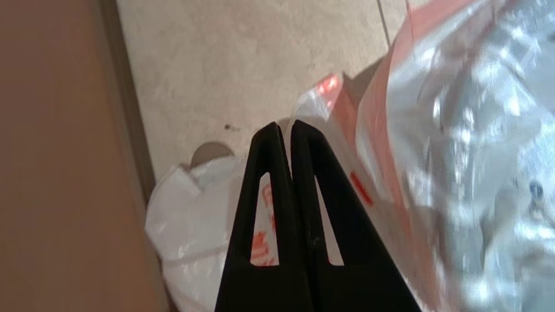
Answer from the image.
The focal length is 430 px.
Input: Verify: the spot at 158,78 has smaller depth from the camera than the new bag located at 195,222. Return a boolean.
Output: false
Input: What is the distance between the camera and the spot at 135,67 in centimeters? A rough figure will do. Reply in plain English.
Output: The camera is 53 centimetres from the spot at 135,67.
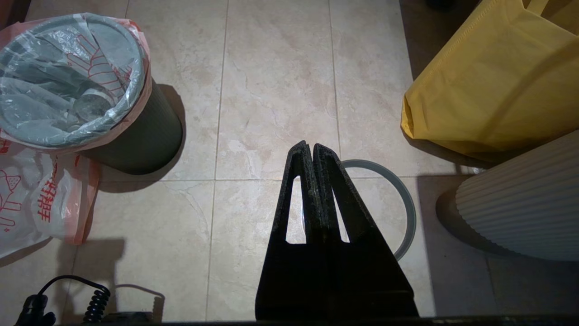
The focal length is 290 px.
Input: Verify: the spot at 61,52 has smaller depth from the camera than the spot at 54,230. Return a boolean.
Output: true
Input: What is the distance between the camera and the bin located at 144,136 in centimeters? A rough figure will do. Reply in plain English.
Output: The camera is 59 centimetres from the bin located at 144,136.
